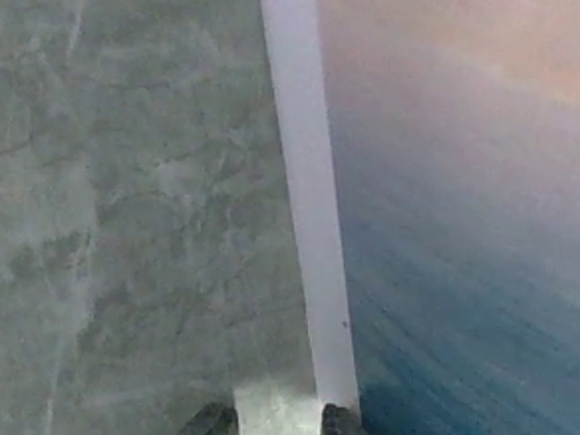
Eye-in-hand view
Which of the spot at [569, 205] and the spot at [60, 0] is at the front, depth-wise? Answer: spot at [60, 0]
camera to the spot at [205, 251] distance pls
I need it in centimetres. Answer: 13.4
If you measured straight from the spot at [203, 314] to the spot at [549, 96] with a ruler, what would you get? I need it in centimetres. Answer: 6.3
Depth estimate for the spot at [380, 8], please. I need it in centimetres. Answer: 12.8
What's the range from the camera to the spot at [487, 304]? I need it in centimetres. Answer: 13.9
How far into the scene is the spot at [549, 96], counting from the camera? I need it in centimetres. Answer: 12.8
